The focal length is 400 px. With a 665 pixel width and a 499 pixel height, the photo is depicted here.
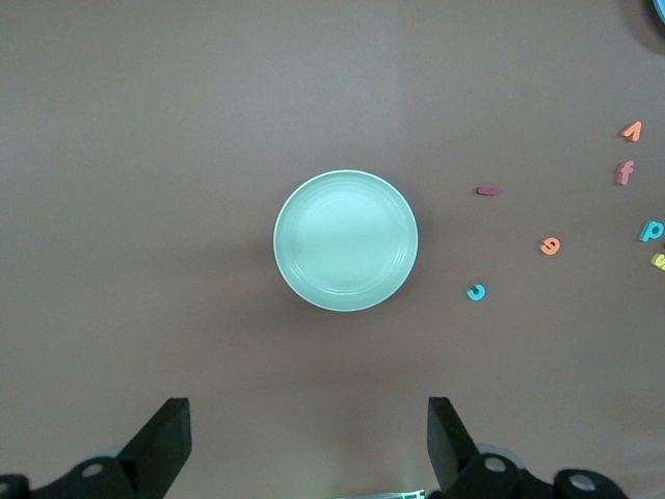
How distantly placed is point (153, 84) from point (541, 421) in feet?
2.542

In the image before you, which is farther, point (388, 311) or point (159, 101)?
point (388, 311)

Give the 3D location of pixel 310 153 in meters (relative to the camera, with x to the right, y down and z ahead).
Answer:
(-0.035, -0.136, 0.547)

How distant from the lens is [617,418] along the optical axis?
26.17 inches

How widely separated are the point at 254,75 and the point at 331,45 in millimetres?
108

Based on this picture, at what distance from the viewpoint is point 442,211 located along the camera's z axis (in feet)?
1.879

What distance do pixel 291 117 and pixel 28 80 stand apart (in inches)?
13.29

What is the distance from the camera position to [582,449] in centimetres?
67.6

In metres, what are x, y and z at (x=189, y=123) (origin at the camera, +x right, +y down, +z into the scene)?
(-0.194, -0.173, 0.531)

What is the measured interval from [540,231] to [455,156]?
17.1 cm

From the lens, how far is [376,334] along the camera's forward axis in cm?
61.3

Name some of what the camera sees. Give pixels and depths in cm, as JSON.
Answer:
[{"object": "green plate", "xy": [345, 239], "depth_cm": 57.5}]

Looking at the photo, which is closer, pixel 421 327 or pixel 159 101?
pixel 159 101

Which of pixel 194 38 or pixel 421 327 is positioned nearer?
pixel 194 38

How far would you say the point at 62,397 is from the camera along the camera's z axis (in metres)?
0.618

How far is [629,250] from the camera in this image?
0.597m

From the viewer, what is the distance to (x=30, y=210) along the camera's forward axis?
54.9 cm

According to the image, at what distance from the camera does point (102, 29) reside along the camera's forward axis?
19.73 inches
